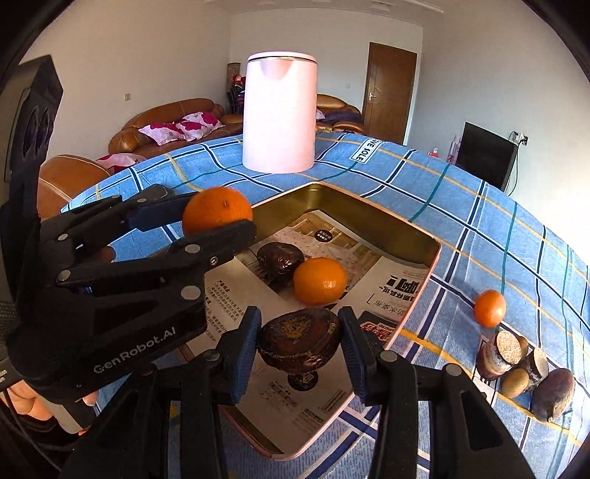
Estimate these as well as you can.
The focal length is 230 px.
Query: From where the camera sits, does the point at (184, 188) lie nearer than the point at (158, 114)?
Result: yes
Query: Give me the depth of the point at (177, 147). Answer in m. No need to be exact.
Result: 1.65 m or so.
Query: Is the point at (280, 333) farther from the camera than the point at (201, 165), or is it the other way around?
Result: The point at (201, 165) is further away.
Query: How much further from the camera does the point at (233, 259) appear to be than the point at (291, 421) in m? No need to be exact.
Result: Just about 0.10 m.
Query: How distant is the point at (158, 114) from the point at (280, 333) in m? No need to be exact.
Result: Estimated: 2.88 m.
